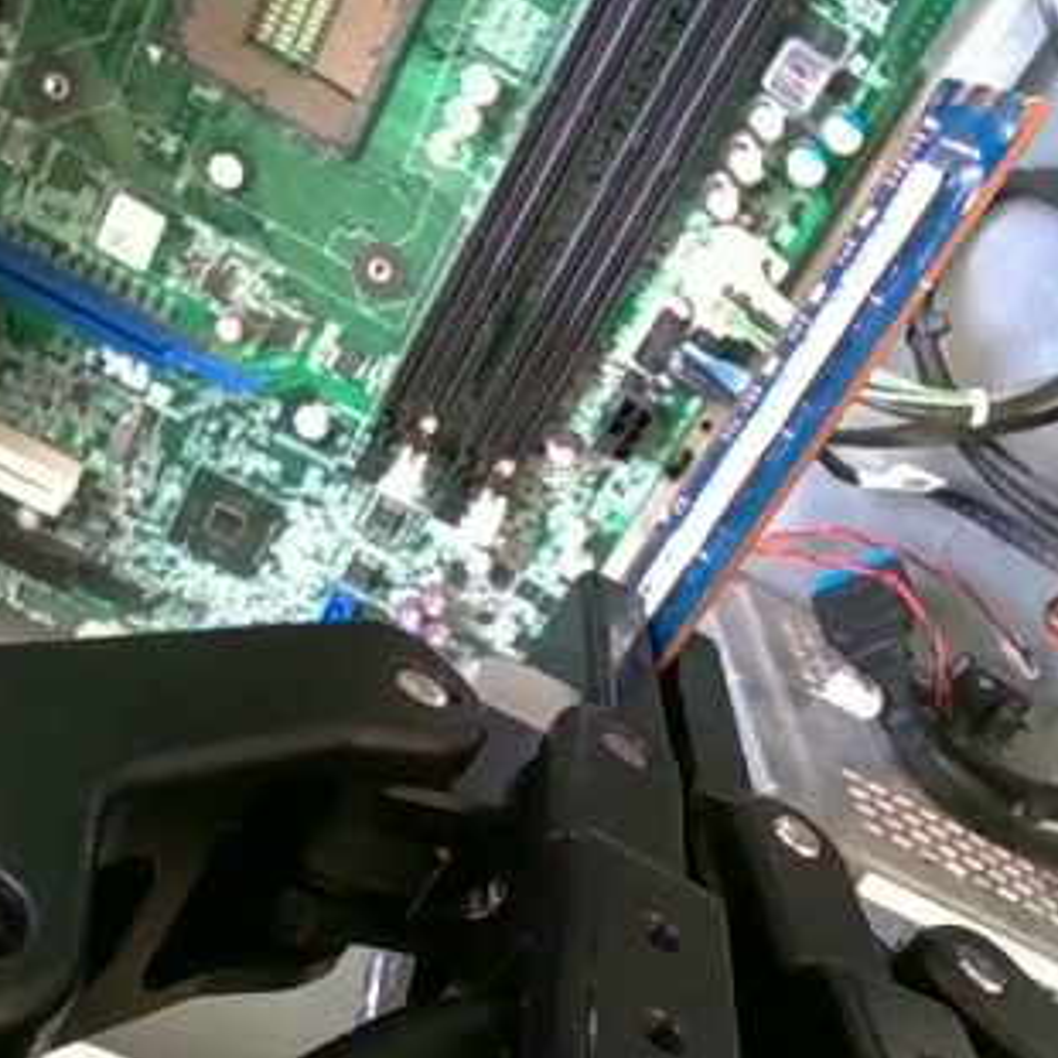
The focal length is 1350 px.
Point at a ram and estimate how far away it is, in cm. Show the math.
Location: (831, 363)
Opposite edges: (645, 610), (997, 94)
Apparent size = √((997 − 645)² + (610 − 94)²) = 625 px
Physical size ≈ 6.8 cm
Distance = focal length × physical size ÷ apparent size = 1350 × 6.8 ÷ 625 = 14.7 cm
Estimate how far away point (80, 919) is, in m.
0.073
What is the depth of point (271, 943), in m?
0.106
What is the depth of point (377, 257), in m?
0.302
